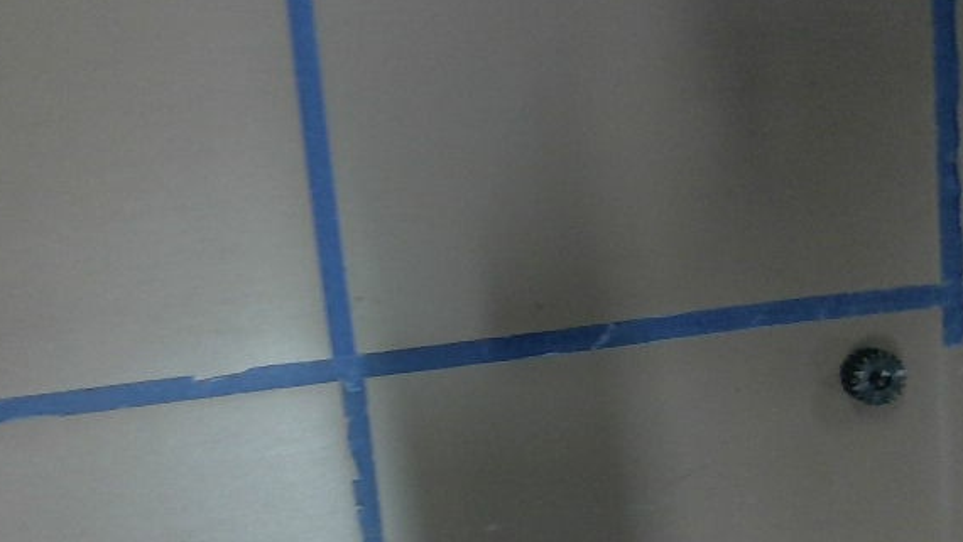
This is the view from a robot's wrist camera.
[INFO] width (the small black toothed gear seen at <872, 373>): 26 millimetres
